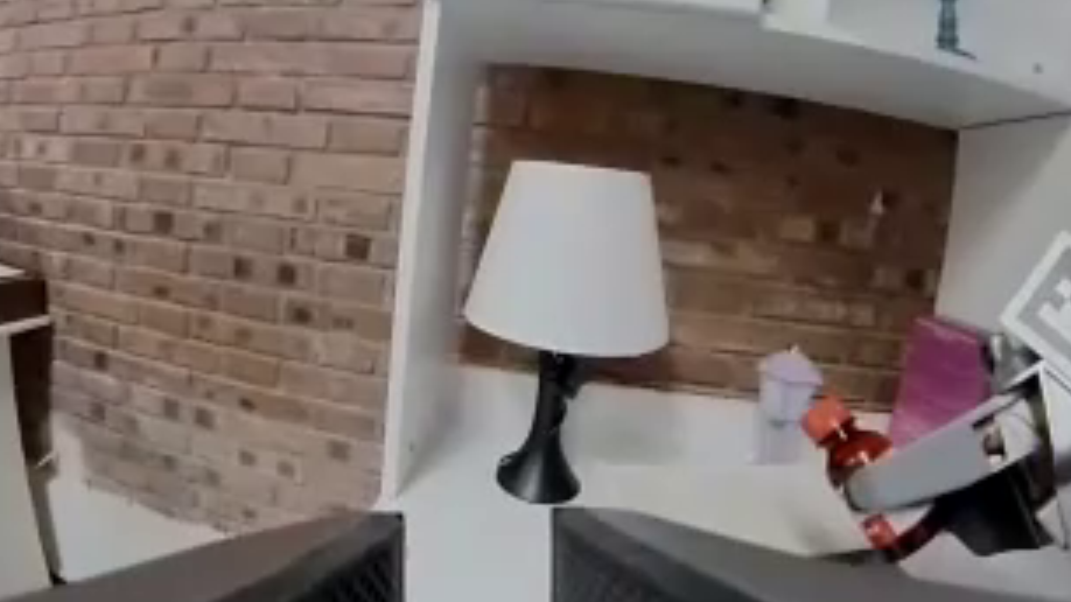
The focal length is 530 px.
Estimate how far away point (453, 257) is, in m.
0.68
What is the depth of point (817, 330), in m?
0.72
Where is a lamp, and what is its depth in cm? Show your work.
Pixel: (568, 281)
Edges: (491, 332), (666, 332)
Size in pixels = 666 − 491 = 175 px
Real size ≈ 16.7 cm
Distance = focal length × real size / size in pixels = 530 × 16.7 / 175 = 50.6 cm
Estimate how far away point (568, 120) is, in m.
0.75
